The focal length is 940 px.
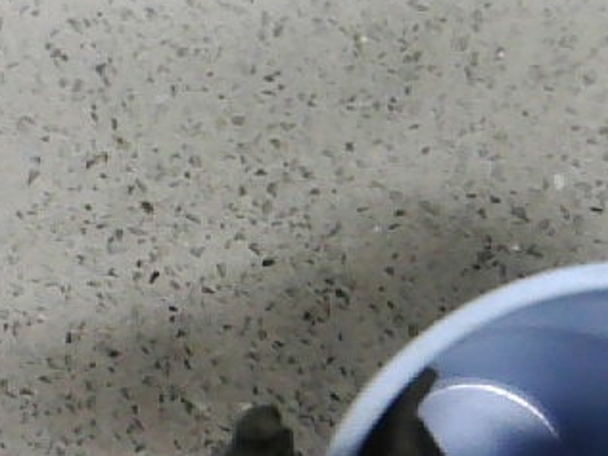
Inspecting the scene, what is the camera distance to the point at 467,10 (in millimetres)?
221

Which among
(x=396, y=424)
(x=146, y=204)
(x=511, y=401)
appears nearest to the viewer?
(x=396, y=424)

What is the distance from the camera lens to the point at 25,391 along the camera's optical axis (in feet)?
0.68

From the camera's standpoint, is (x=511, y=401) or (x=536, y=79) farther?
(x=536, y=79)

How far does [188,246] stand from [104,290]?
2.1 cm

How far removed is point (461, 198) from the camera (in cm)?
21.3

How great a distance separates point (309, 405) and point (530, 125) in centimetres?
8.1

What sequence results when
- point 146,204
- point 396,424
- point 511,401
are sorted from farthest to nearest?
point 146,204 → point 511,401 → point 396,424

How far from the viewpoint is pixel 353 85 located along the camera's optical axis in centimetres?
21.8

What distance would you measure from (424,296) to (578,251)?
3.6cm

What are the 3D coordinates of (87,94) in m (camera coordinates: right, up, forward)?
(-0.049, 0.030, 0.218)

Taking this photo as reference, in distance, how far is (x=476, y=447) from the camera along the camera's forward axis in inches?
7.53

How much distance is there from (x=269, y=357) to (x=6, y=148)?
7.6 cm

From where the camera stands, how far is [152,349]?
0.21 meters

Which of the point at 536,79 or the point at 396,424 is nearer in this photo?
the point at 396,424

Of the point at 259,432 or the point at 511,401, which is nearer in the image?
the point at 259,432

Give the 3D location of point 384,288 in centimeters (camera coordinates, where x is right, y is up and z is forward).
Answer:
(1.8, -1.4, 21.0)

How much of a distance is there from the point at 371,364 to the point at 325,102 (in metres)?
0.06

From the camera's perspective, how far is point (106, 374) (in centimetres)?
20.7

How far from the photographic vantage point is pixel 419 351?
0.10 metres

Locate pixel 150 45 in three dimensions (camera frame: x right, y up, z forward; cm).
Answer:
(-3.5, 4.2, 22.0)

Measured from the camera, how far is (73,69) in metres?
0.22

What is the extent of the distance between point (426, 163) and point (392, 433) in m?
0.12
